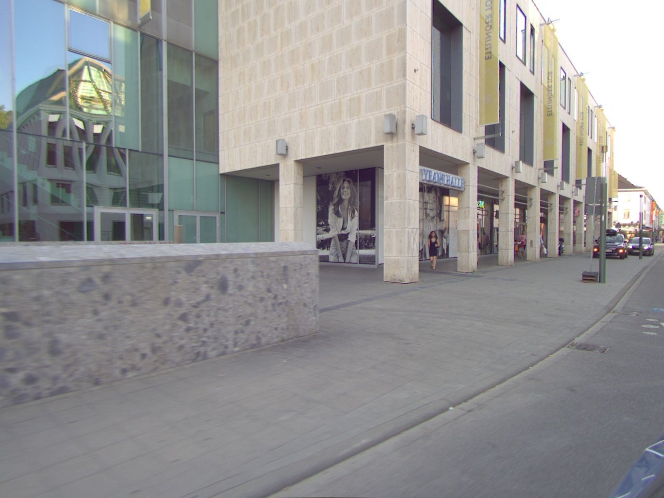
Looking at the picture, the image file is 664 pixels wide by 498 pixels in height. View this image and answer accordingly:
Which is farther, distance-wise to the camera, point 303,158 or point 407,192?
point 303,158

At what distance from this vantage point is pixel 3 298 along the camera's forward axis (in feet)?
11.6

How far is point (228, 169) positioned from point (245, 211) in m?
2.31

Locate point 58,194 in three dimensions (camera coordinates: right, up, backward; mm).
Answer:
(-25304, 4814, -37868)

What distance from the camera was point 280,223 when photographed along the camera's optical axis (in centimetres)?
1618

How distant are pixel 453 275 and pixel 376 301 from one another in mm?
6142

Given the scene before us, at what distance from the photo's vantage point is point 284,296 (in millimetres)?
6049

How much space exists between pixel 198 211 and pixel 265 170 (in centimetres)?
344

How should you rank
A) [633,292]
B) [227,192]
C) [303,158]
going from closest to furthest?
1. [633,292]
2. [303,158]
3. [227,192]

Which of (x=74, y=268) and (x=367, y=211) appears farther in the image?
(x=367, y=211)

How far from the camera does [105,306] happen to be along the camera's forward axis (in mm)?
4172

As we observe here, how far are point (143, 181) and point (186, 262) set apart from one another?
21463mm

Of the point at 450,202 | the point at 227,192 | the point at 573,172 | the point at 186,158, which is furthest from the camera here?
the point at 573,172

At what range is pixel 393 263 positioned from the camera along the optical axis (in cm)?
1297

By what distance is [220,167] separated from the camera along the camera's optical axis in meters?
18.8

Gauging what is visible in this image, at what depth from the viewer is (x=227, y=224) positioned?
761 inches

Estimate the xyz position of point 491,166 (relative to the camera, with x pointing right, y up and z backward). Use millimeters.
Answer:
(6966, 3461, -18052)

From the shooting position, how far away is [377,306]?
8.56 m

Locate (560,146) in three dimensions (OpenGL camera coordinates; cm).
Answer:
(1520, 657, -2756)

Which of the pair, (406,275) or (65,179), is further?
(65,179)

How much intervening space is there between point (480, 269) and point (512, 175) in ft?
20.2

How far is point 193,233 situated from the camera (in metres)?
18.0

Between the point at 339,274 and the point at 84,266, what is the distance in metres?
11.0
